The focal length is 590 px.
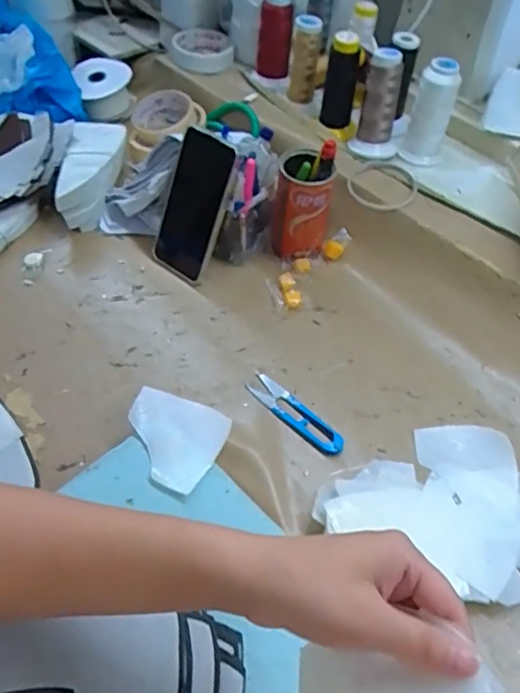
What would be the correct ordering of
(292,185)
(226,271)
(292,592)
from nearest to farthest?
(292,592)
(292,185)
(226,271)

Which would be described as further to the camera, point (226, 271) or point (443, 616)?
point (226, 271)

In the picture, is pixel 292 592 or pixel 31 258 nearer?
pixel 292 592

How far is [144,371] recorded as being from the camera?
61.8cm

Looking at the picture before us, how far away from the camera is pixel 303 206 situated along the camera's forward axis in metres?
0.66

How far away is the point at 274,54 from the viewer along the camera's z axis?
812 millimetres

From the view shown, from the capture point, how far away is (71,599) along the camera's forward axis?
316 millimetres

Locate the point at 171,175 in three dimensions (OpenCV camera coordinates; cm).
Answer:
(-10.1, -19.6, 69.0)

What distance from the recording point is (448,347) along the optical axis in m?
0.65

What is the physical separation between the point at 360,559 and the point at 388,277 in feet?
1.53

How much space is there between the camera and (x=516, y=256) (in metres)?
0.64

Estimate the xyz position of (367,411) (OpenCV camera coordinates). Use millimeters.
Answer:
(109, 66, 594)

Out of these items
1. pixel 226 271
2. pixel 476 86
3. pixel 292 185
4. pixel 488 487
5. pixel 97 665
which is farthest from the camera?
pixel 476 86

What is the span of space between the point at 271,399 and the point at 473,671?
35.2cm

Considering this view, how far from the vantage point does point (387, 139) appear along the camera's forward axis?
743 mm

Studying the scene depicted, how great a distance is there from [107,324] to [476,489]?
1.366 ft

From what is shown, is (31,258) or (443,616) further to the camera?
(31,258)

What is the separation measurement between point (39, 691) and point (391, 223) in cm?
56.8

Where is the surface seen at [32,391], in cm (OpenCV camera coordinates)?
(-22.7, 4.5, 59.5)

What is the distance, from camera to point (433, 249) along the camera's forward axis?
0.67 m

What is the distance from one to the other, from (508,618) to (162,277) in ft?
1.62

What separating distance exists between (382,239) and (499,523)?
0.35 metres

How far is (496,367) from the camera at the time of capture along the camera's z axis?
62.8 cm
